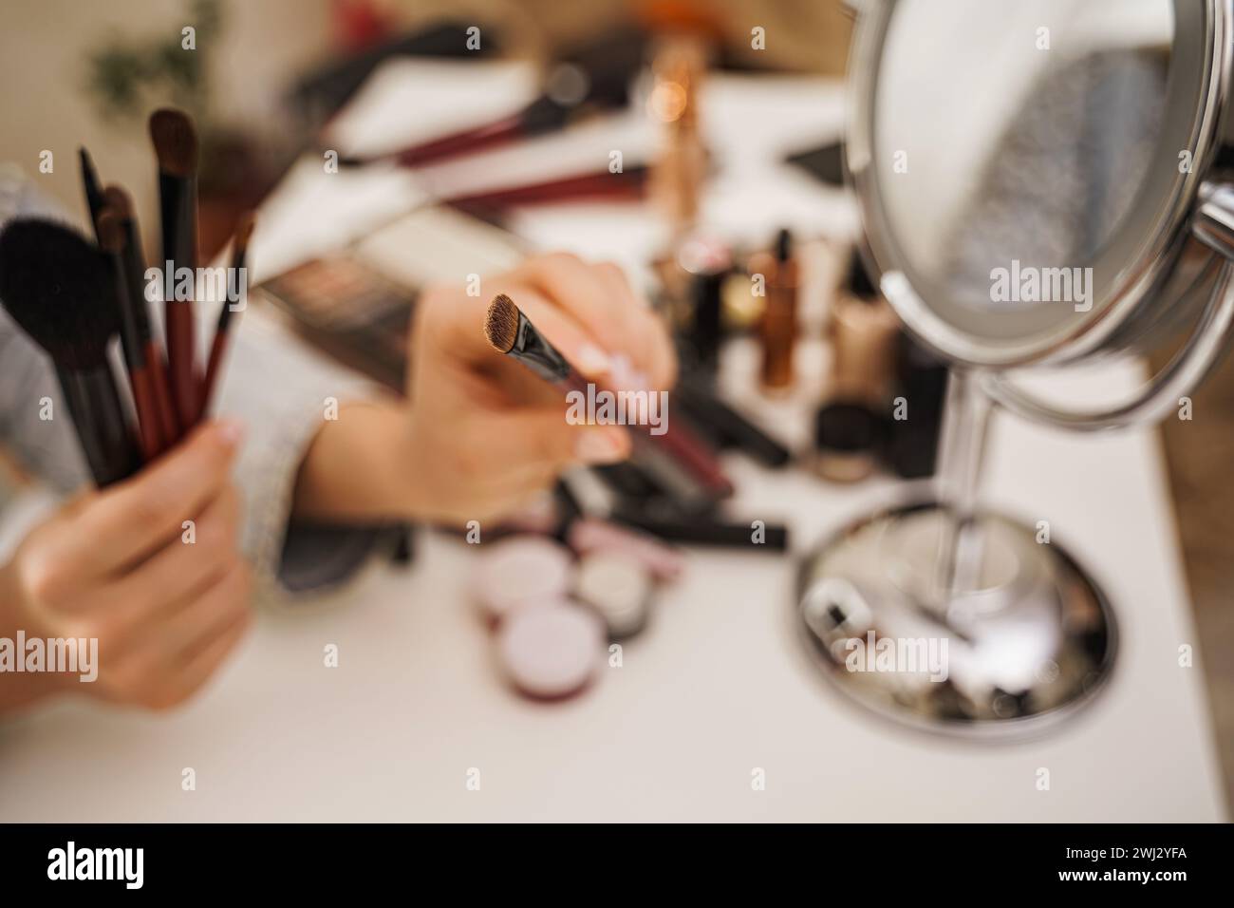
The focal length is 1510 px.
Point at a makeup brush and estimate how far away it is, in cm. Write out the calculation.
Location: (179, 249)
Edge pixels: (174, 110), (186, 426)
Size in the image = √((186 - 174)² + (426 - 110)²) = 316 px
Physical size ≈ 11.0 cm
Depth = focal length × physical size / size in the image = 1510 × 11.0 / 316 = 52.6 cm
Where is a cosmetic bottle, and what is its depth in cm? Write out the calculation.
Location: (856, 381)
Edge pixels: (844, 480), (859, 257)
Size in the image = √((859 - 844)² + (480 - 257)²) = 224 px
Physical size ≈ 10.9 cm
Depth = focal length × physical size / size in the image = 1510 × 10.9 / 224 = 73.5 cm
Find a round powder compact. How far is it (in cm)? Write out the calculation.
Location: (551, 649)
Edge pixels: (500, 656), (604, 640)
Size in the image = √((604 - 500)² + (656 - 640)²) = 105 px
Physical size ≈ 4.3 cm
Depth = focal length × physical size / size in the image = 1510 × 4.3 / 105 = 61.8 cm
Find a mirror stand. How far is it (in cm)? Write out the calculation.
Location: (957, 602)
Edge pixels: (883, 509), (1053, 720)
Size in the image = √((1053 - 883)² + (720 - 509)²) = 271 px
Physical size ≈ 11.1 cm
Depth = focal length × physical size / size in the image = 1510 × 11.1 / 271 = 61.8 cm
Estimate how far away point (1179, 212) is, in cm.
47.8
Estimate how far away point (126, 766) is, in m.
0.599
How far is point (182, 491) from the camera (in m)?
0.552
